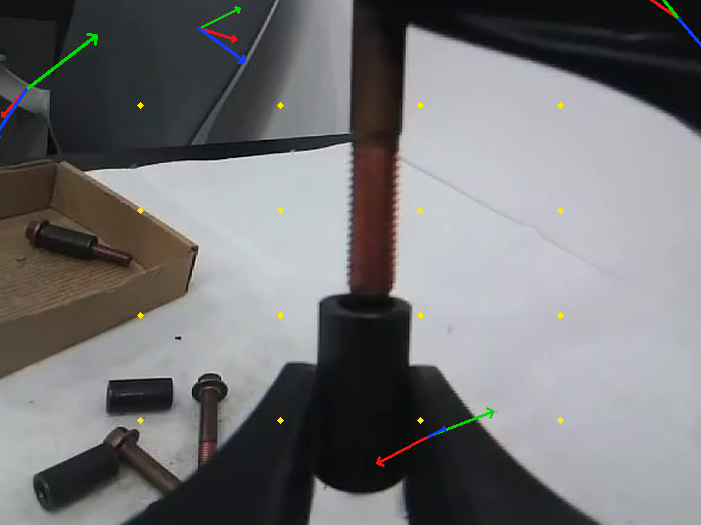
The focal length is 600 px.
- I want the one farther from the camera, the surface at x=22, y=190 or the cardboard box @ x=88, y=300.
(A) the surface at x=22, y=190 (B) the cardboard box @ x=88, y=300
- A
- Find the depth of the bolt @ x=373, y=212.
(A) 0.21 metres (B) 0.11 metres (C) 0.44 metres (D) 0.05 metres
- B
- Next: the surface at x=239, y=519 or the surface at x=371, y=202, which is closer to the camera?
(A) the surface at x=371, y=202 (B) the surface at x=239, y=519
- B
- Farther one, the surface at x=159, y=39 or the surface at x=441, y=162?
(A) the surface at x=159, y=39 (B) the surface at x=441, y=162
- A
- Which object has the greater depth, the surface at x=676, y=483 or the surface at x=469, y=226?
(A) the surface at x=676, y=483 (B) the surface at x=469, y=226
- B
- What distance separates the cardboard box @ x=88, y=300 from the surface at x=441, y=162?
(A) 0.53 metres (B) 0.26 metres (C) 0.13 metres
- A
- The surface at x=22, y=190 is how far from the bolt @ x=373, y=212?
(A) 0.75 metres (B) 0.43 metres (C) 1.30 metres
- B
